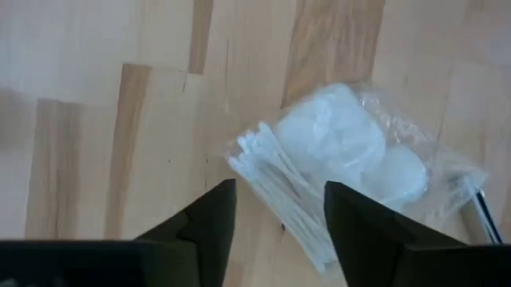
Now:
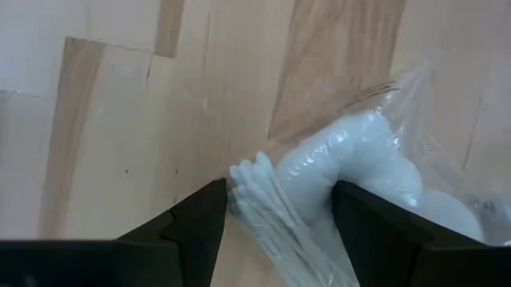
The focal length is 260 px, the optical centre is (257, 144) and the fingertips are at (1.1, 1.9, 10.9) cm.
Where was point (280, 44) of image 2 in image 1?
[283, 58]
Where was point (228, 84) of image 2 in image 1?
[244, 90]
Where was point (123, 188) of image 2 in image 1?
[168, 174]
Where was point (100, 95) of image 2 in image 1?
[149, 104]
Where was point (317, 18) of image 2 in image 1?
[311, 36]
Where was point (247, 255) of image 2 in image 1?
[262, 218]
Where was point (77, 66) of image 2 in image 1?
[131, 83]
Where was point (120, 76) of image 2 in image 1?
[163, 91]
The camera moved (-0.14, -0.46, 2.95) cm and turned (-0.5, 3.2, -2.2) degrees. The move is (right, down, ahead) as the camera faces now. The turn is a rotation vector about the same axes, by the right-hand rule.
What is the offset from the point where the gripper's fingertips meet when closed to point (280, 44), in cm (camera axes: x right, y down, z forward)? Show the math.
In image 1: (283, 58)
Lens distortion: small
Corrected for the turn = (283, 58) rotated by (0.5, -3.2, 2.2) degrees = (272, 57)
Shift in y = 57 − 44 = 13 px
Pixels from centre = 57 − 144 = -87 px
Depth = (focal length × move down − pixels from centre × move ahead) ÷ shift = (260 × (-0.46) − (-87) × 2.95) ÷ 13 = (-119.6 − (-256.65)) ÷ 13 = 137.05 ÷ 13 = 10.5 cm
Right of the camera = (x − centre x) × depth ÷ focal length = (280 − 257) × 10.5 ÷ 260 = 0.9 cm
Down from the camera = (y − centre y) × depth ÷ focal length = (44 − 144) × 10.5 ÷ 260 = -4.0 cm
Offset = (right, down, depth) − fingertips = (0.9, -4.0, 10.5) − (1.1, 1.9, 10.9) = (-0.2, -5.9, -0.4) cm
Is that point where the fingertips would close? no
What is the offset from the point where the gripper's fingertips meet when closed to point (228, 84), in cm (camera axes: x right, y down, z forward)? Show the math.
In image 1: (244, 90)
Lens distortion: small
Corrected for the turn = (244, 90) rotated by (0.5, -3.2, 2.2) degrees = (231, 87)
Shift in x = 231 − 228 = 3 px, too small to triangulate
Depth ≈ 9.9 cm
Right of the camera = (x − centre x) × depth ÷ focal length = (228 − 257) × 9.9 ÷ 260 = -1.1 cm
Down from the camera = (y − centre y) × depth ÷ focal length = (84 − 144) × 9.9 ÷ 260 = -2.3 cm
Offset = (right, down, depth) − fingertips = (-1.1, -2.3, 9.9) − (1.1, 1.9, 10.9) = (-2.2, -4.2, -1.0) cm
Is that point where the fingertips would close? no
